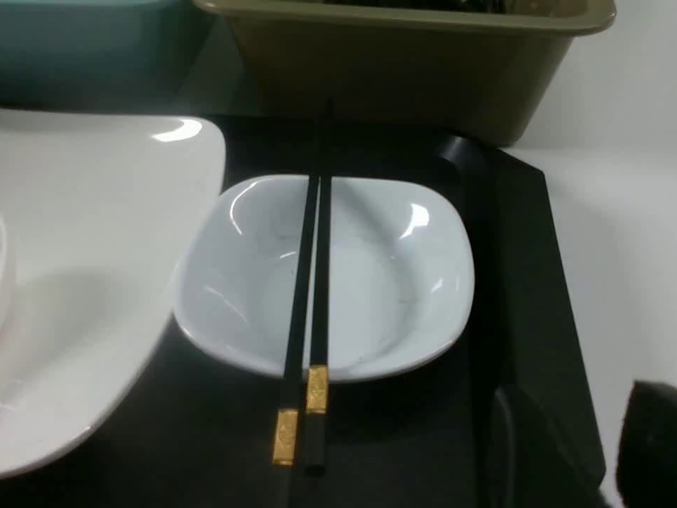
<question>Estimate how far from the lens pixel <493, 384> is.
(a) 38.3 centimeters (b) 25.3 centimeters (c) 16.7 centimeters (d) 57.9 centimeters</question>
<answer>b</answer>
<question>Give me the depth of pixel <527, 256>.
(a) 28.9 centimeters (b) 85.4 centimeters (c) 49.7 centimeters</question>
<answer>a</answer>
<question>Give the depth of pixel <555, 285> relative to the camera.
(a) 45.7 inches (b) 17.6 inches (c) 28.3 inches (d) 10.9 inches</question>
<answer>d</answer>
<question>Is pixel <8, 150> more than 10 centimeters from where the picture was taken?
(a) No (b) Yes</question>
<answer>b</answer>
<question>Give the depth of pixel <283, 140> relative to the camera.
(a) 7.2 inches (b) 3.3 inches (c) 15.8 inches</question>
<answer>c</answer>
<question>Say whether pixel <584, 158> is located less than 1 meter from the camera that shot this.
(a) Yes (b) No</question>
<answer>a</answer>
